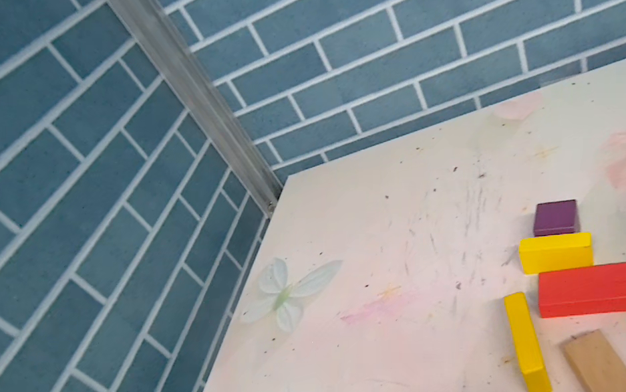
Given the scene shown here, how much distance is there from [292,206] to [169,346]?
20.2cm

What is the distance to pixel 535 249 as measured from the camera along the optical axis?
0.30 meters

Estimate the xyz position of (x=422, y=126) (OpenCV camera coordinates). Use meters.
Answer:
(0.144, -0.082, 0.586)

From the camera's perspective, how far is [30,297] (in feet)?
1.39

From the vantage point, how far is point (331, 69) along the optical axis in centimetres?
58.1

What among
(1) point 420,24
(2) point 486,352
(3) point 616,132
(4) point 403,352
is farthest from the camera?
(1) point 420,24

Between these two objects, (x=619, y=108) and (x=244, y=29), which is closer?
(x=619, y=108)

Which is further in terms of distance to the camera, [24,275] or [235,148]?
[235,148]

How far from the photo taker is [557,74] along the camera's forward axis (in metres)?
0.49

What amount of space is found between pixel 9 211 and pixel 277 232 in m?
0.23

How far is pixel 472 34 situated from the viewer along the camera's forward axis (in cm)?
49.8

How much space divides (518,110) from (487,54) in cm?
6.9

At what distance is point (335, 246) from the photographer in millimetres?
472

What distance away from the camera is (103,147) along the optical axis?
0.53 metres

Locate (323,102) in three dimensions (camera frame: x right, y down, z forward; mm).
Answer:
(19, -106, 608)

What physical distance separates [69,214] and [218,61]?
247 millimetres

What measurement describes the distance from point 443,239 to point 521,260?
9.1 centimetres

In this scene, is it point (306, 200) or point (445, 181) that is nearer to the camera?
point (445, 181)

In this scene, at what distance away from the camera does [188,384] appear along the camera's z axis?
509mm

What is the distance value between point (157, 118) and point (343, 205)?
24.2 cm

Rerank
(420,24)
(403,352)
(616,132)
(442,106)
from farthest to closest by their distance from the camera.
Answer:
(442,106)
(420,24)
(616,132)
(403,352)

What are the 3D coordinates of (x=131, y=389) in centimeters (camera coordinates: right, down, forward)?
(-17.4, 18.0, 46.3)

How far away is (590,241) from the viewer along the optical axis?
0.28 metres
